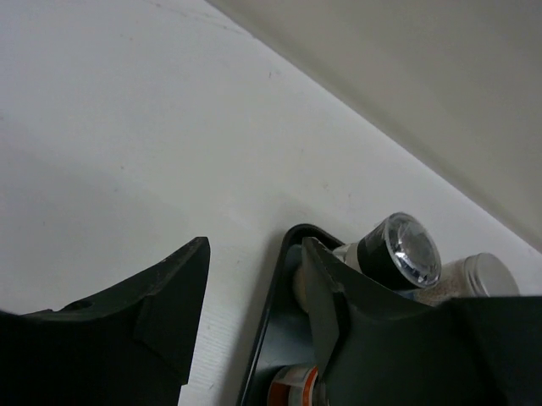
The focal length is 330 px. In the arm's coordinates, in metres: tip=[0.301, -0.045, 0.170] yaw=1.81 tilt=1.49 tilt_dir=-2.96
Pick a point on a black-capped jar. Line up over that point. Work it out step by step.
Black-capped jar: at (398, 250)
Where the gripper would land: (153, 322)
Error right in the picture ≈ 0.135 m
Error up in the picture ≈ 0.040 m
Picture right, in the arm's axes = (cos(yaw), sin(yaw)) = (cos(1.81), sin(1.81)) = (-0.237, 0.972)
Picture up, in the arm's axes = (-sin(yaw), cos(yaw)) = (-0.972, -0.237)
Move = error right * picture right + error up * picture up = 0.135 * (-0.237, 0.972) + 0.040 * (-0.972, -0.237) = (-0.071, 0.122) m
Goal = tip + move = (0.301, -0.045) + (-0.071, 0.122) = (0.230, 0.077) m
Distance to move = sqrt((-0.071)^2 + 0.122^2) = 0.141 m
Lined up already (within 0.02 m)? 0.141 >= 0.02, so no
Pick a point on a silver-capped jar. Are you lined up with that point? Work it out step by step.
Silver-capped jar: at (483, 275)
Where the gripper would land: (153, 322)
Error right in the picture ≈ 0.210 m
Error up in the picture ≈ 0.029 m
Picture right, in the arm's axes = (cos(yaw), sin(yaw)) = (cos(1.81), sin(1.81)) = (-0.237, 0.972)
Picture up, in the arm's axes = (-sin(yaw), cos(yaw)) = (-0.972, -0.237)
Move = error right * picture right + error up * picture up = 0.210 * (-0.237, 0.972) + 0.029 * (-0.972, -0.237) = (-0.078, 0.197) m
Goal = tip + move = (0.301, -0.045) + (-0.078, 0.197) = (0.223, 0.152) m
Distance to move = sqrt((-0.078)^2 + 0.197^2) = 0.212 m
Lined up (within 0.02 m)? 0.212 >= 0.02, so no
